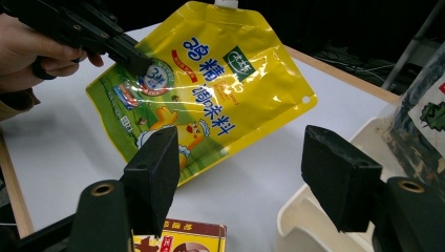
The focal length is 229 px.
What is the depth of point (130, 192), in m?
0.068
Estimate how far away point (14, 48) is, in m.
0.216
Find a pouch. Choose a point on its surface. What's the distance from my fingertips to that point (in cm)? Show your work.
Where the fingertips would meet: pixel (239, 139), depth ~ 11.2 cm
Pouch: pixel (210, 89), depth ~ 23.0 cm
Ahead = object depth - fingertip depth = 23.0 - 11.2 = 11.8 cm
Right of the fingertips ~ -2.1 cm
Down from the fingertips ~ -4.3 cm
Straight-line distance = sqrt(ahead**2 + right**2 + down**2) = sqrt(11.8**2 + (-2.1)**2 + (-4.3)**2) = 12.7 cm
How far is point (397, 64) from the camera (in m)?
1.435
